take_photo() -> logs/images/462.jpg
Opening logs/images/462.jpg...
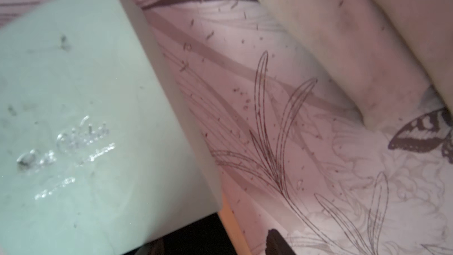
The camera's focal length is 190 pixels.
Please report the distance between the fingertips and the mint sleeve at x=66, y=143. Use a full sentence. Measured at the fingertips, my distance to the mint sleeve at x=66, y=143 is 3.0 inches.
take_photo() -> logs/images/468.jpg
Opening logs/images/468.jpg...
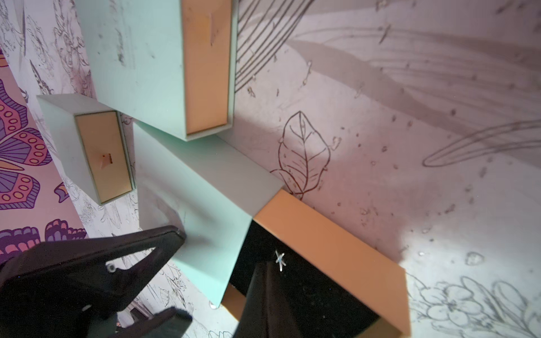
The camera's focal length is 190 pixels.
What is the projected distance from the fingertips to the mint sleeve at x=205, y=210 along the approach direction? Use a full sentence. Measured along the approach axis, the fingertips are short of the mint sleeve at x=205, y=210 by 0.8 inches.
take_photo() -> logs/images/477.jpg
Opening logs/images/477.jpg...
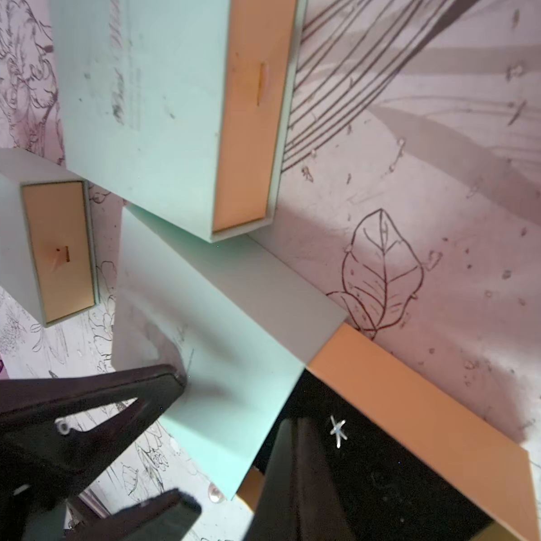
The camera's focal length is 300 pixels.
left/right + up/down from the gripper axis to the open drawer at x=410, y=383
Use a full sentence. In the wrist camera view, aligning the jaws with the open drawer at x=410, y=383 takes a move of 1.5 inches to the right and 0.3 inches up.
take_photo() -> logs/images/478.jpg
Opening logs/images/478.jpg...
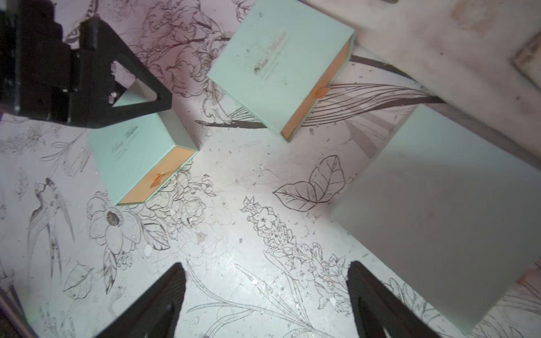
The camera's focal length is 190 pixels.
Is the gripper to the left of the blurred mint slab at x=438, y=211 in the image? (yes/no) Yes
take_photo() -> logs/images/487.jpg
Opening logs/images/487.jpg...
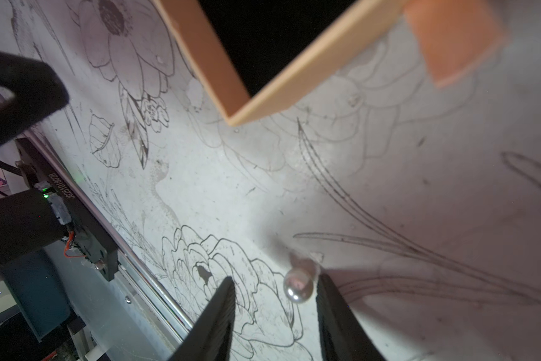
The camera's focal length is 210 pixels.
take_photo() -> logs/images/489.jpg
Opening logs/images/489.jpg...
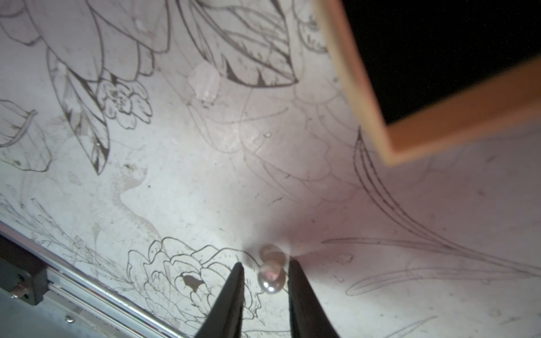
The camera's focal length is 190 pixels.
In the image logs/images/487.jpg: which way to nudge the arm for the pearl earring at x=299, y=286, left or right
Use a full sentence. To reach the pearl earring at x=299, y=286, the hand has to go right.
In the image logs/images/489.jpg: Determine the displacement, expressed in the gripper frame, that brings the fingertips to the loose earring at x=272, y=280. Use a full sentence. The hand-frame displacement from the fingertips to the loose earring at x=272, y=280 is 0.1 inches to the right, 0.1 inches down and 0.1 inches back.
